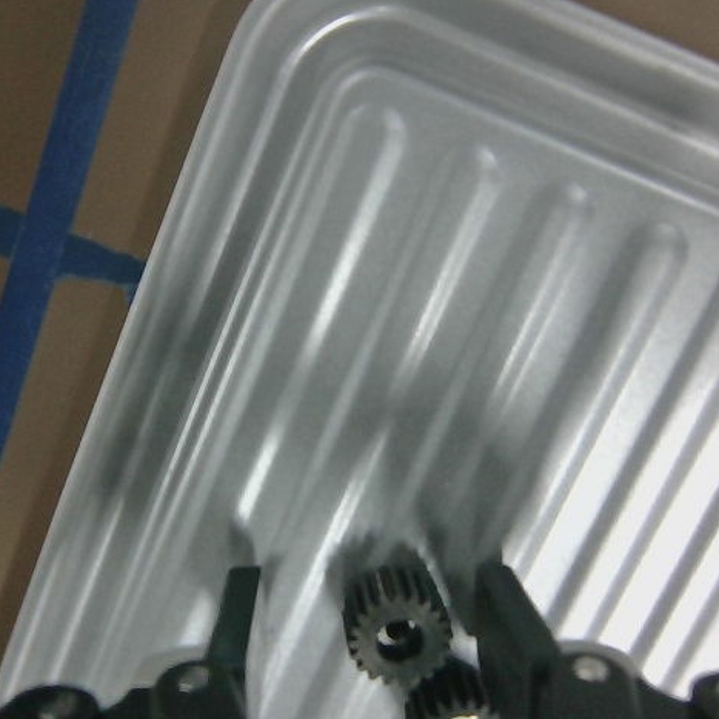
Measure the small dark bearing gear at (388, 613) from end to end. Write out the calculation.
Real size ≈ 2.3 cm
Edge pixels: (369, 573), (421, 678)
Size in pixels = √((421 − 369)² + (678 − 573)²) = 117 px
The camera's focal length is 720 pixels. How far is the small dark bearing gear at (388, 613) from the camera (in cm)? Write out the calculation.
Depth = focal length × real size / size in pixels = 720 × 2.3 / 117 = 14.2 cm
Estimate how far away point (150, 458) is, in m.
0.152
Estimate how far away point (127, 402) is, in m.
0.148
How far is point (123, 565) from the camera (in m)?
0.157
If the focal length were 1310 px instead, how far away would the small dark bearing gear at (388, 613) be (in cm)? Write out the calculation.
Depth = focal length × real size / size in pixels = 1310 × 2.3 / 117 = 25.8 cm
